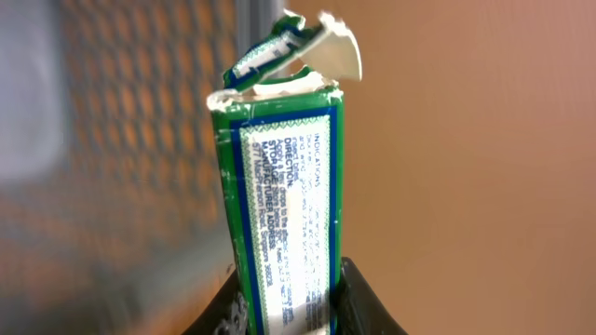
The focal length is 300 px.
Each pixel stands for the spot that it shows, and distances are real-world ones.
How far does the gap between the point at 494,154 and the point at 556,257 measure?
16.3 centimetres

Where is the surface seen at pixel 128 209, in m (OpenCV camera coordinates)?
(-0.253, 0.062, 0.446)

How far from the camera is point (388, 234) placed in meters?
0.494

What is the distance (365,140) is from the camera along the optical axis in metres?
0.487

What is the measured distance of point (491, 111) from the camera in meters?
0.417

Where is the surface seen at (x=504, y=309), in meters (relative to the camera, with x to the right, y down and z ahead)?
(0.306, 0.210, 0.445)

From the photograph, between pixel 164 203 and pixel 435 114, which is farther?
pixel 164 203

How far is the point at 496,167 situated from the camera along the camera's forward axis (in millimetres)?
424

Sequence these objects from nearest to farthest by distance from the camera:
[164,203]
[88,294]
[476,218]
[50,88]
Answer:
[50,88], [88,294], [476,218], [164,203]

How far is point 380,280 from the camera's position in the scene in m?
0.509

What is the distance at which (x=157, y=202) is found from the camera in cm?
49.5

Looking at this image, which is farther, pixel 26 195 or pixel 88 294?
pixel 88 294

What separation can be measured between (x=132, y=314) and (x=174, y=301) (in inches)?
3.45

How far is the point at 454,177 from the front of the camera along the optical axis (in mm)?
446

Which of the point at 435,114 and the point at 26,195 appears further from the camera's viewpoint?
the point at 435,114

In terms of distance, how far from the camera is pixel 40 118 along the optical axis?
1.005 feet

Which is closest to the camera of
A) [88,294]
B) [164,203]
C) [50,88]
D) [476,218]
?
[50,88]

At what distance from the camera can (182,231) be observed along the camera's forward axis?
1.760ft

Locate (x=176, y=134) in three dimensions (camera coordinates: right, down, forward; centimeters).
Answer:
(-15.6, -4.3, 38.4)

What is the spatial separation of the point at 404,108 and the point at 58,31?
1.438ft

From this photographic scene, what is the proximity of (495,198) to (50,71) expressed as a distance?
1.862 feet

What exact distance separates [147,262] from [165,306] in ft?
0.314

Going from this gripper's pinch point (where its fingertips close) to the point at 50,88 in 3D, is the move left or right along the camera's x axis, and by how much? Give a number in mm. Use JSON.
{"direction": "left", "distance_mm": 257}

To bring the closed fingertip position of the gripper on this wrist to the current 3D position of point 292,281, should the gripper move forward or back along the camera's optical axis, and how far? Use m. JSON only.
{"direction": "back", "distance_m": 0.018}

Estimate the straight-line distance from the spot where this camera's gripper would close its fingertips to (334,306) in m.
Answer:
0.017

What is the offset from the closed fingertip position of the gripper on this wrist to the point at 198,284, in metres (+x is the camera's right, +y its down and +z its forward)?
(-0.189, 0.188, 0.479)

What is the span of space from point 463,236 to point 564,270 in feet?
0.426
